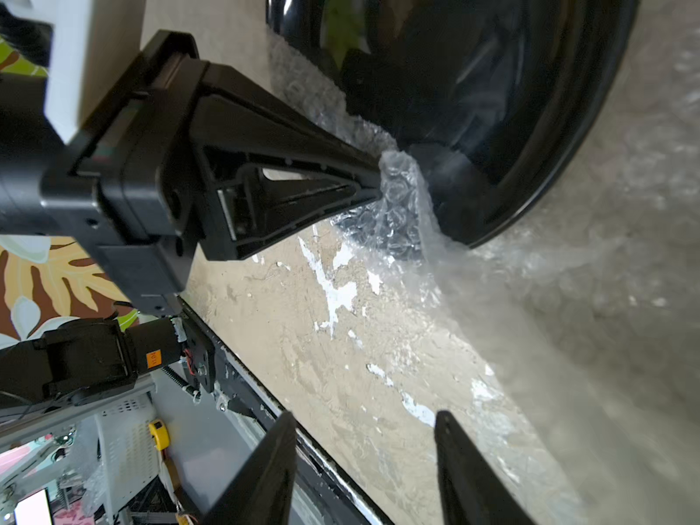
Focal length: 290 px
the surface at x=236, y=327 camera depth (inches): 13
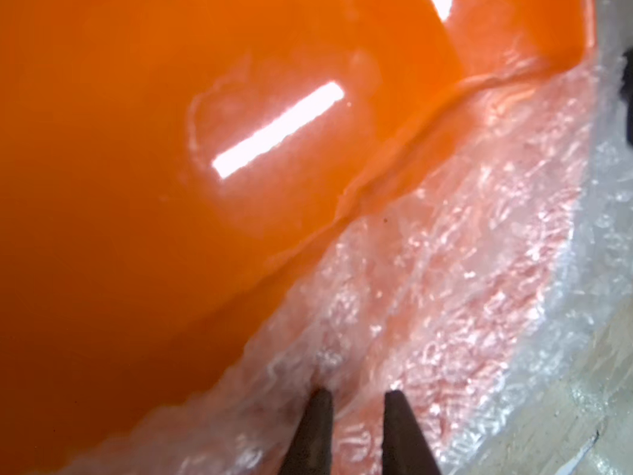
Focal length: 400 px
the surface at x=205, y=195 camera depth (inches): 3
